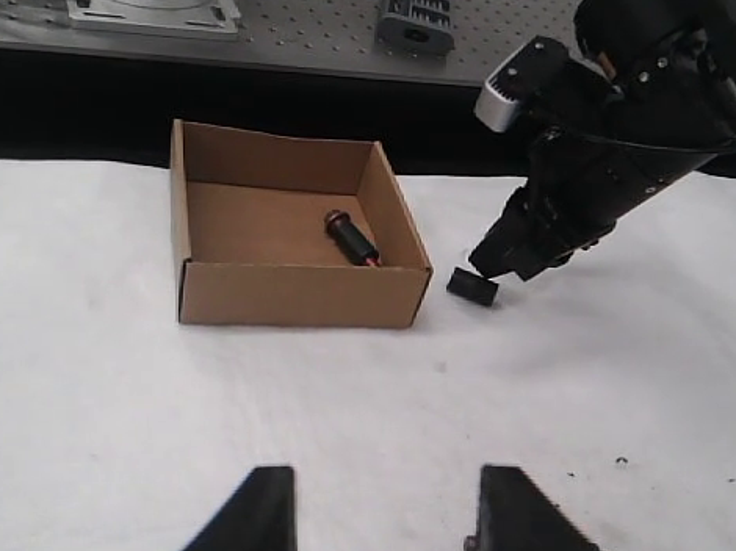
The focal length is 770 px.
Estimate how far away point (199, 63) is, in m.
0.59
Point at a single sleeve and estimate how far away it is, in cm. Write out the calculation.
Location: (473, 284)
Edge pixels: (450, 278), (495, 296)
Apparent size = √((495 - 450)² + (296 - 278)²) = 48 px
Physical size ≈ 3.4 cm
Depth = focal length × physical size / apparent size = 770 × 3.4 / 48 = 54.5 cm
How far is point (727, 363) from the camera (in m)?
0.57
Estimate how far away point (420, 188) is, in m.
0.64
